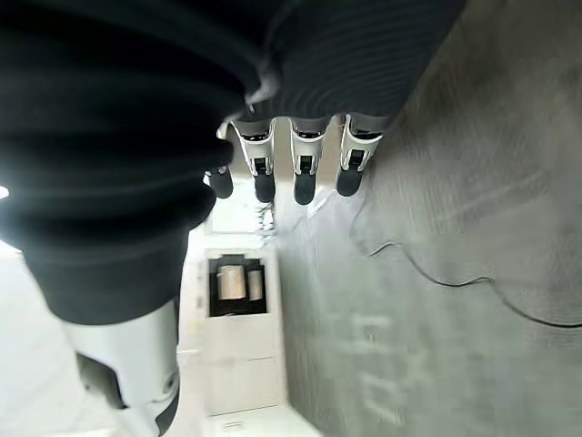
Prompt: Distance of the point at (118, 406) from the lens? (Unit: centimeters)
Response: 6.3 cm

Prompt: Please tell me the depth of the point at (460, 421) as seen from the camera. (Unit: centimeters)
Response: 89.6 cm

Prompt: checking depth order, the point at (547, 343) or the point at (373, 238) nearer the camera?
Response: the point at (547, 343)

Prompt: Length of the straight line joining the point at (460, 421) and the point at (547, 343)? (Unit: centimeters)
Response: 39.7 cm

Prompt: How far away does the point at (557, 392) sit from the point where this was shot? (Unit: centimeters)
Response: 65.3 cm

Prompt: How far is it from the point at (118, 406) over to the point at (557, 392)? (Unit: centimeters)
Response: 97.2 cm

